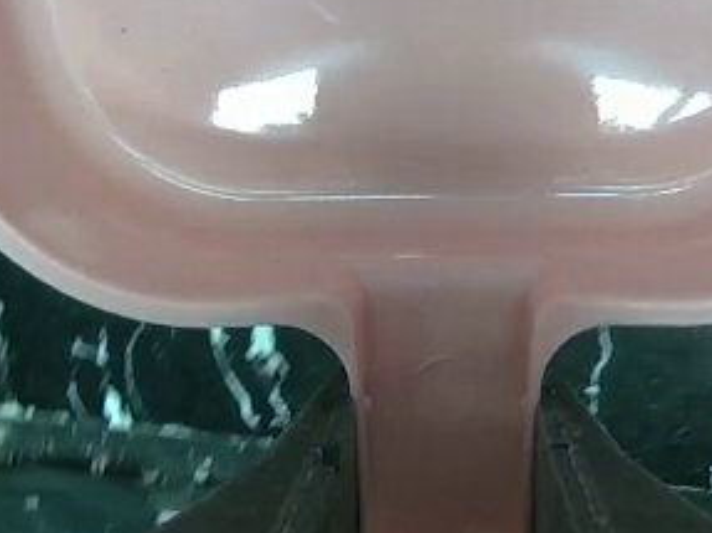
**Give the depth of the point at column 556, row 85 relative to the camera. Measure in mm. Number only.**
139

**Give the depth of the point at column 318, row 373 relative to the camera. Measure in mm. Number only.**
280

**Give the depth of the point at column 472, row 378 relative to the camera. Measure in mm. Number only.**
132

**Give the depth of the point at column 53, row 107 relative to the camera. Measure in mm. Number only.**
141

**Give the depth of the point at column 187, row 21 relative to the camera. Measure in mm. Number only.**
141

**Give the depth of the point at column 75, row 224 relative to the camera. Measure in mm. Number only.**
135

